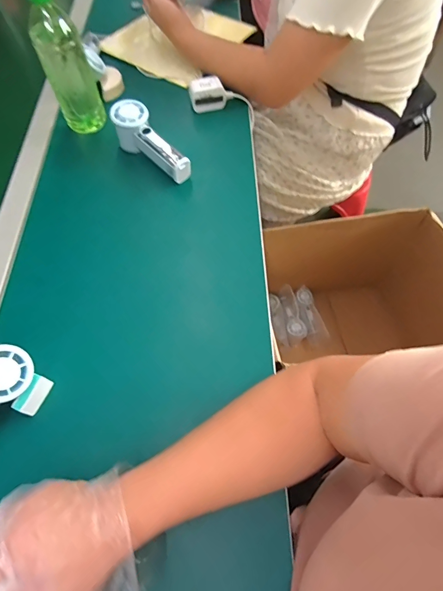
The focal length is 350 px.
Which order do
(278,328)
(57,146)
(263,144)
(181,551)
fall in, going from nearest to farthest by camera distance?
1. (181,551)
2. (57,146)
3. (263,144)
4. (278,328)

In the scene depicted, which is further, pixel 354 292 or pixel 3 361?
pixel 354 292

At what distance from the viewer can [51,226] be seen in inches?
21.36

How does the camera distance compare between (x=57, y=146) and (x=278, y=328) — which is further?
(x=278, y=328)

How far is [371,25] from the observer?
55.2 cm

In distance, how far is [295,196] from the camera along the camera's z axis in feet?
2.728

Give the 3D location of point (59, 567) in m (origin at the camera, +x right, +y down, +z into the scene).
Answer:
(-0.115, 0.194, 0.249)

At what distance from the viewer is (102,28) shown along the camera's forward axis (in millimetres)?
858

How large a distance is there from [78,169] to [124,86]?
0.190m

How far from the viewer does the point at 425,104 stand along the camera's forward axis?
2.474 ft

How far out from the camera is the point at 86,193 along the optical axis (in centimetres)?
57.8

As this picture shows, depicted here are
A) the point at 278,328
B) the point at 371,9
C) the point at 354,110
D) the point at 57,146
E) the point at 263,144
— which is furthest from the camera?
the point at 278,328

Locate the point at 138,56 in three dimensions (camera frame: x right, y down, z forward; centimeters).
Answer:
(-16.6, -48.1, 70.1)

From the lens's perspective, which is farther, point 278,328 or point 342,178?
point 278,328

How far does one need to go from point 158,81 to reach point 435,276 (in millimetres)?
852

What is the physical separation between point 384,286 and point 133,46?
0.911m

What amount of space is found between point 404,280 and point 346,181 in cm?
37.8

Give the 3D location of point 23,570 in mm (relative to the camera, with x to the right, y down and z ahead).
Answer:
(-140, 195, 246)

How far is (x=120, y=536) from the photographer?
262 mm

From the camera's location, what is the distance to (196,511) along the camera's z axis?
0.306 m

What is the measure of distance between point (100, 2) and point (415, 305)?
3.795 ft

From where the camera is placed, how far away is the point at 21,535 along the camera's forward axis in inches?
10.03

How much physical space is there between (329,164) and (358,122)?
0.100 meters
